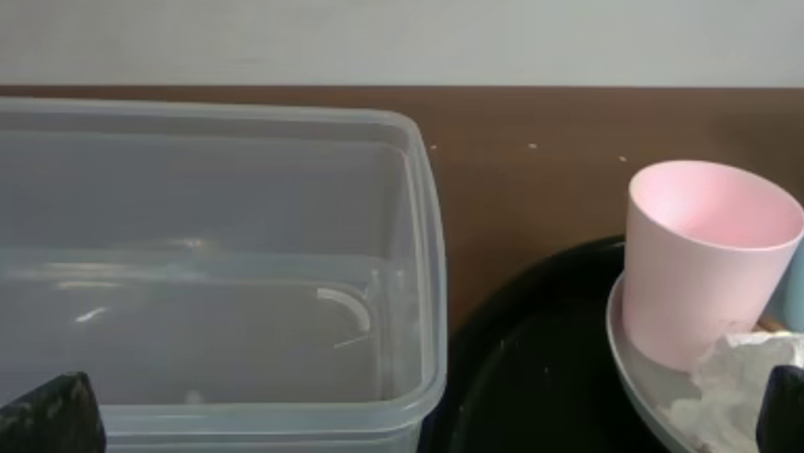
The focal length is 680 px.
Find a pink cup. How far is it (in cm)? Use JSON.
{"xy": [688, 247], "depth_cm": 29.1}
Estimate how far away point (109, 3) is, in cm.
56.5
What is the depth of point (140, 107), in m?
0.330
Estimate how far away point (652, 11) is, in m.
0.643
